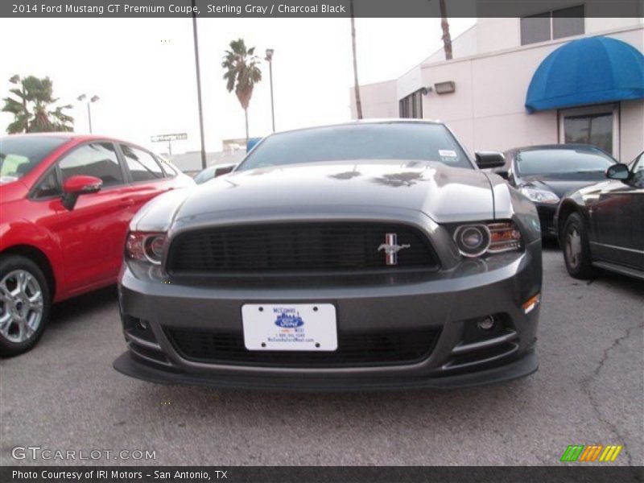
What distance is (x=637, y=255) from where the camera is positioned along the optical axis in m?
3.98

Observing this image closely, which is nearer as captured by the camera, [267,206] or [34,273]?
[267,206]

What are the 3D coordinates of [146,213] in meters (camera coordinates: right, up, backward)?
(-0.83, 0.13, -2.62)

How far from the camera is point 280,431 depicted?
229 centimetres

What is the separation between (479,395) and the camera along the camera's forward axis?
2.54m

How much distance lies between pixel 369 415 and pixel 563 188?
5.08 m

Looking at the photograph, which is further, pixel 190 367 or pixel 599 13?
pixel 599 13

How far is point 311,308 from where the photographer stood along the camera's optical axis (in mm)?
2045

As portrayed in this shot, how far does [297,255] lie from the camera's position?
2.19 meters

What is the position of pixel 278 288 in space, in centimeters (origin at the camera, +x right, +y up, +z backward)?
(-17, -18, -211)

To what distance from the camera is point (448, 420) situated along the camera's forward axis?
232 cm

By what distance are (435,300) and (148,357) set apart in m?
1.23

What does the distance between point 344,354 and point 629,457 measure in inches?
43.1

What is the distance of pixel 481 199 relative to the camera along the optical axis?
7.61 feet

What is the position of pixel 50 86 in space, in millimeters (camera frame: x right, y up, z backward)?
(-15715, 8963, -31969)

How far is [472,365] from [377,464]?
1.66ft

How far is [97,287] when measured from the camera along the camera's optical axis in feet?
13.7

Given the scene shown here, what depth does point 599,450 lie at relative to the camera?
206 centimetres

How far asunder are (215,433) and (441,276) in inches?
44.5

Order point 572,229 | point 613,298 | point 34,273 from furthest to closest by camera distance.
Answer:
1. point 572,229
2. point 613,298
3. point 34,273

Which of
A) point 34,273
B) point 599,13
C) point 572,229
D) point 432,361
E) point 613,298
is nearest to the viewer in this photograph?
point 432,361

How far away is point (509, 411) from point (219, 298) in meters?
1.34

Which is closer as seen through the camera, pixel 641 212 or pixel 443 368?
pixel 443 368
